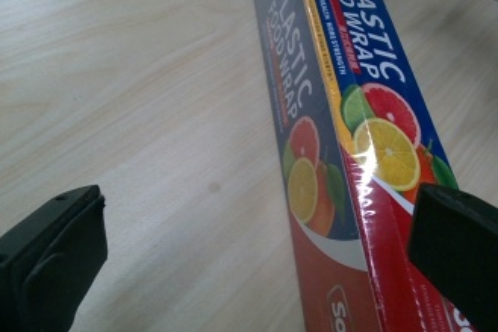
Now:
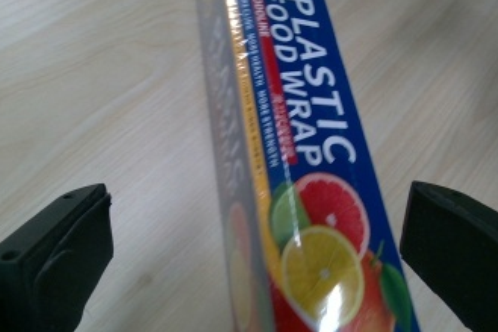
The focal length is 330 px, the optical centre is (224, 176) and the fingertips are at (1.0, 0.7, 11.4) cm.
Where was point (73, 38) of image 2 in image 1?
out of view
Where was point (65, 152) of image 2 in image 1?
[137, 85]
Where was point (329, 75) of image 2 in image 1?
[379, 21]
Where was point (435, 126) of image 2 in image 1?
[453, 100]
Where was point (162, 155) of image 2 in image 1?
[226, 92]
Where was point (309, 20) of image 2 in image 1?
out of view
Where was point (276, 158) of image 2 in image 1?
[344, 69]
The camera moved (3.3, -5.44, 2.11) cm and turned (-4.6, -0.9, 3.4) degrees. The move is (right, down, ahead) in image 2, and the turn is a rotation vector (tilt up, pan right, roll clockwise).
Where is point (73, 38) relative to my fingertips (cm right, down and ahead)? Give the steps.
In image 1: out of view, so can't triangulate
Depth by eye ≈ 18.5 cm
Right of the camera = (x - centre x) * depth / focal length = (73 - 224) * 18.5 / 330 = -8.5 cm
Down from the camera = (y - centre y) * depth / focal length = (38 - 176) * 18.5 / 330 = -7.7 cm
From the fingertips = (right, down, depth) - fingertips = (-8.5, -7.7, 18.5) - (1.0, 0.7, 11.4) = (-9.5, -8.4, 7.1) cm
Between the fingers? no
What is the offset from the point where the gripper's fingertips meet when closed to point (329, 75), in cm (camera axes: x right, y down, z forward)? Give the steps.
In image 1: (379, 21)
Lens distortion: small
Corrected for the turn = (379, 21) rotated by (4.6, 0.9, -3.4) degrees = (382, -24)
Shift in y = -24 - 75 = -99 px
Pixels from centre = -24 - 176 = -200 px
Depth = (focal length * move down - pixels from centre * move ahead) / shift = (330 * (-5.44) - (-200) * 2.11) / (-99) = (-1795.2 - (-422)) / (-99) = -1373.2 / (-99) = 13.9 cm
Right of the camera = (x - centre x) * depth / focal length = (329 - 224) * 13.9 / 330 = 4.4 cm
Down from the camera = (y - centre y) * depth / focal length = (75 - 176) * 13.9 / 330 = -4.3 cm
From the fingertips = (right, down, depth) - fingertips = (4.4, -4.3, 13.9) - (1.0, 0.7, 11.4) = (3.4, -5.0, 2.5) cm
Between the fingers? no
